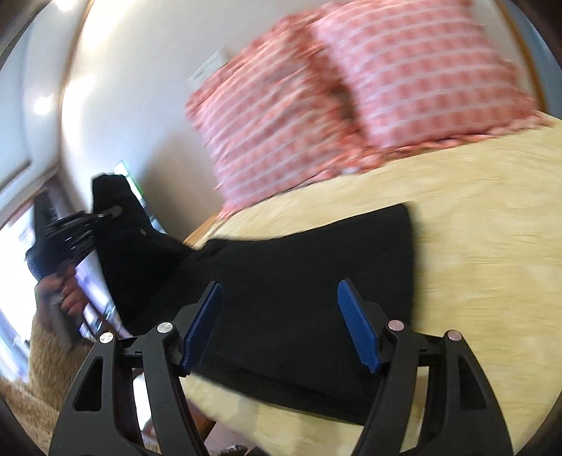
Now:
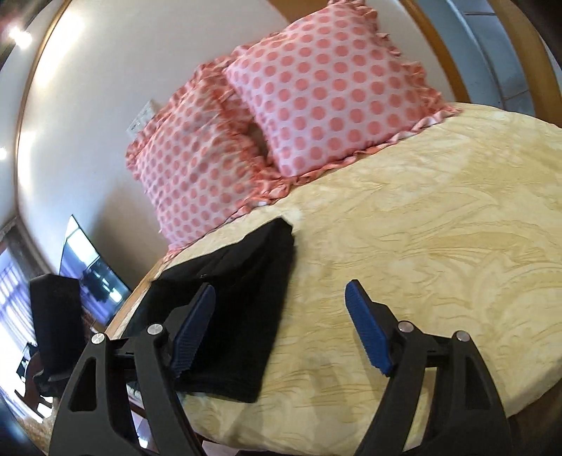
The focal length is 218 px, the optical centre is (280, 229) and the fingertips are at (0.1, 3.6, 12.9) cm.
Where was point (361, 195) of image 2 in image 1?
[479, 184]
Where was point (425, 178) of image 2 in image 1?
[542, 183]
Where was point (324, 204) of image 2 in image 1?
[437, 184]
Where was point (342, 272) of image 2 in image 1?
[482, 268]
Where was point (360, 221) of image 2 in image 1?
[489, 213]
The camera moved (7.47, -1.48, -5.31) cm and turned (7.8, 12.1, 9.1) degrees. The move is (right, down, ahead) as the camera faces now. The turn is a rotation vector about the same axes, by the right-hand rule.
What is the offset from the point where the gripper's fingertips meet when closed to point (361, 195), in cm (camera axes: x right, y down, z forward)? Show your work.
Match in image 1: (479, 184)
Lens distortion: too large to triangulate
Estimated depth ≈ 27.0 cm
Right of the camera ≈ 10.7 cm
Down from the camera ≈ -4.4 cm
Offset = (right, down, depth) - fingertips = (10.7, -4.4, 27.0) - (0.1, 3.6, 12.9) = (10.6, -8.0, 14.1) cm
Would the fingertips close on that exact spot? no
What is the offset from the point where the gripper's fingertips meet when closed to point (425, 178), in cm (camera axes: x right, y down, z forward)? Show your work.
Match in image 1: (542, 183)
Lens distortion: too large to triangulate
Estimated depth ≈ 20.8 cm
Right of the camera ≈ 17.0 cm
Down from the camera ≈ -6.0 cm
Offset = (right, down, depth) - fingertips = (17.0, -6.0, 20.8) - (0.1, 3.6, 12.9) = (16.9, -9.6, 7.9) cm
Would the fingertips close on that exact spot? no
